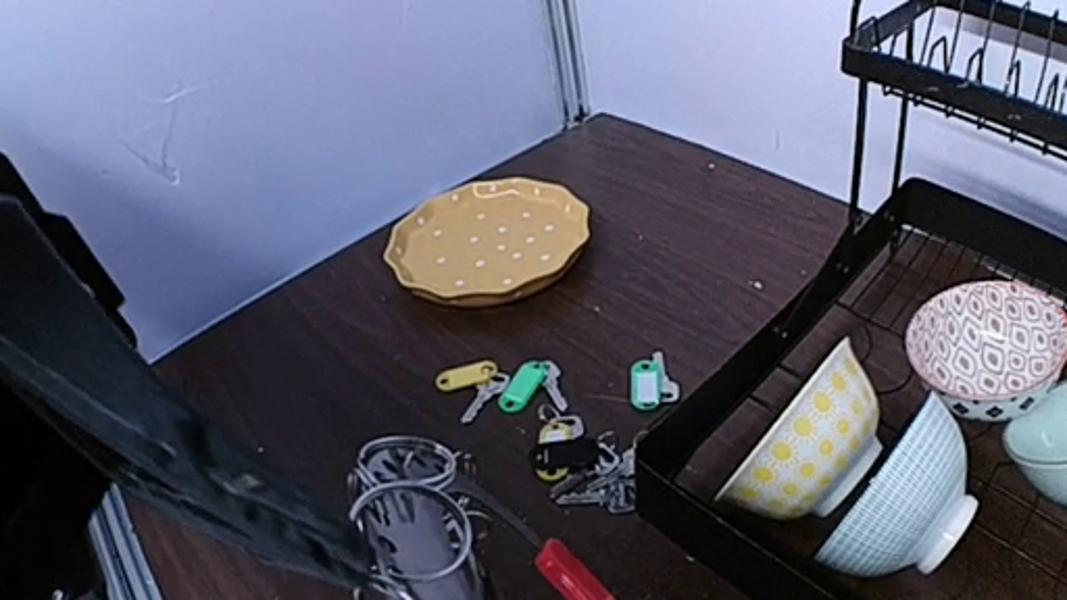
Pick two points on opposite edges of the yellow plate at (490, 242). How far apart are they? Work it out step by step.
Physical span ≈ 19.2 cm
Edge pixels: (388, 242), (584, 242)
Apparent span = 584 − 388 = 196 px
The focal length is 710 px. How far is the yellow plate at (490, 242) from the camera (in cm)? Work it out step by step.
Depth = focal length × physical span ÷ apparent span = 710 × 19.2 ÷ 196 = 69.6 cm
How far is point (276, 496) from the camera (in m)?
0.089
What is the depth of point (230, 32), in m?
0.626
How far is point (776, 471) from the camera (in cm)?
33.1
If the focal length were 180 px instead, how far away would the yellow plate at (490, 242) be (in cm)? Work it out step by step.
Depth = focal length × physical span ÷ apparent span = 180 × 19.2 ÷ 196 = 17.6 cm
